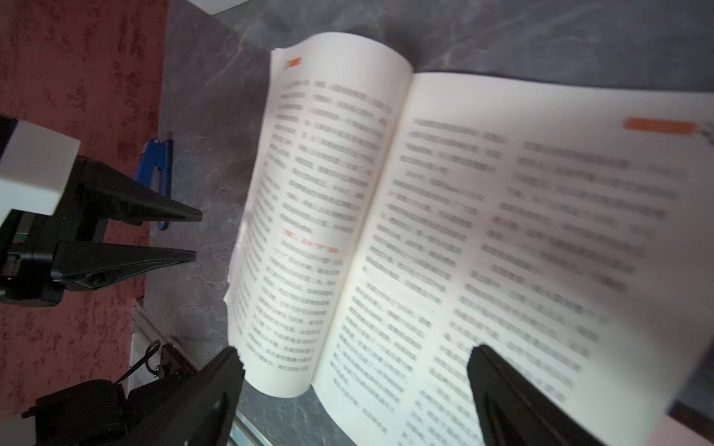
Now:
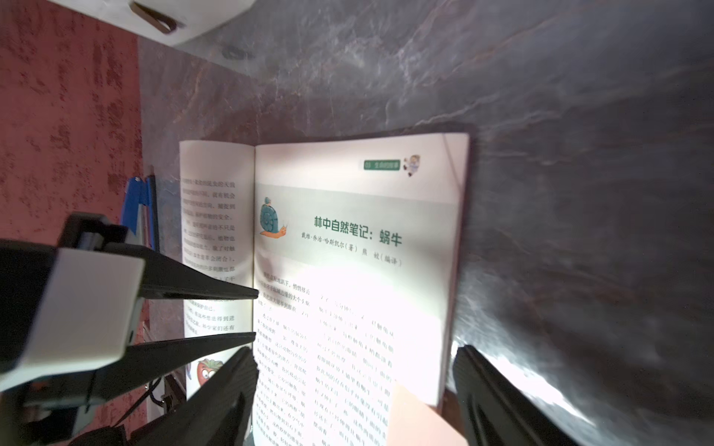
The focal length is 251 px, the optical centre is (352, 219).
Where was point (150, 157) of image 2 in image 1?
[169, 123]
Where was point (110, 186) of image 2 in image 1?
[119, 153]
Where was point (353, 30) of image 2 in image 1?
out of view
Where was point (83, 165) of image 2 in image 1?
[96, 128]
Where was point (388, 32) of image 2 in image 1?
out of view
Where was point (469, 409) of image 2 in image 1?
on the gripper
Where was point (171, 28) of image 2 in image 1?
out of view
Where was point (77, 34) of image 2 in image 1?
[108, 2]
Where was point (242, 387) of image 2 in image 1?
on the gripper
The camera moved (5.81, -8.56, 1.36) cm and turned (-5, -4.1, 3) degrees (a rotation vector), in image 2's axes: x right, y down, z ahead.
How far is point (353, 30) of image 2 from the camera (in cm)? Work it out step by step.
In image 1: out of view, so can't triangulate
Depth ≈ 15.5 cm
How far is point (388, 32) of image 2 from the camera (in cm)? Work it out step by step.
In image 1: out of view, so can't triangulate
Depth ≈ 13.9 cm
